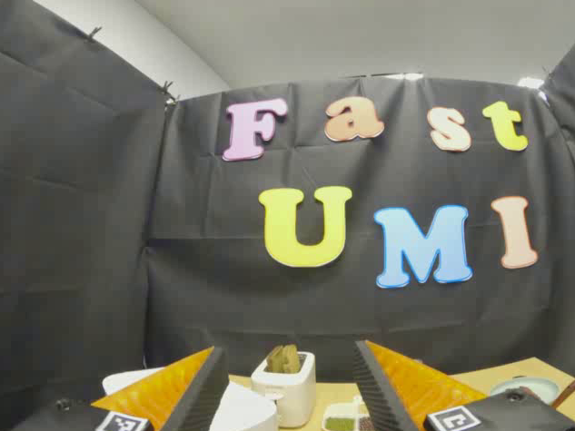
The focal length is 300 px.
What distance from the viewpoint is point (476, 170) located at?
968mm

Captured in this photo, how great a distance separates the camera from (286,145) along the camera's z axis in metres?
1.181

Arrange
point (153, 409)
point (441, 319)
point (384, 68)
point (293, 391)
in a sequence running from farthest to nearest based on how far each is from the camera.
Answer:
point (384, 68)
point (441, 319)
point (293, 391)
point (153, 409)

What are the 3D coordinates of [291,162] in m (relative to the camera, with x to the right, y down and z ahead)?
(0.014, -0.242, 1.153)

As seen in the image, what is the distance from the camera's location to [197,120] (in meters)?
1.337

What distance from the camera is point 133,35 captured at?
1.595 metres

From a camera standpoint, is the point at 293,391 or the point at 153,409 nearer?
the point at 153,409

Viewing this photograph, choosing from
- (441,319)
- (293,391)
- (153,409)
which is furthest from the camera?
(441,319)

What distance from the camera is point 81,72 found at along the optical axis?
0.836 metres

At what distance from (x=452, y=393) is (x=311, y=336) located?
97.1cm

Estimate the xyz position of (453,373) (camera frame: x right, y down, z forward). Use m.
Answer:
(0.600, 0.644, 0.770)

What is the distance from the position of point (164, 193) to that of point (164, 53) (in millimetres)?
1738

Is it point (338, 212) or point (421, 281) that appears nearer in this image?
point (421, 281)

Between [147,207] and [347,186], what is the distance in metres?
0.874

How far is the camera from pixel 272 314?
3.274 ft

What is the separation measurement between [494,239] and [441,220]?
0.233 metres

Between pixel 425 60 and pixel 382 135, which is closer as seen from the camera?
pixel 382 135

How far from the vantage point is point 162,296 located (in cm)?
107.6

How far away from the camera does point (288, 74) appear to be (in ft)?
9.514

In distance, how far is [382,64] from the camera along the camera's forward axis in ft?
8.427

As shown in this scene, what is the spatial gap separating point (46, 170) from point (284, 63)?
2693mm

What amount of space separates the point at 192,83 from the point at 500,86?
2499mm

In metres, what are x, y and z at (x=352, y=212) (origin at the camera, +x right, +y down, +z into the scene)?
(0.240, -0.012, 1.045)
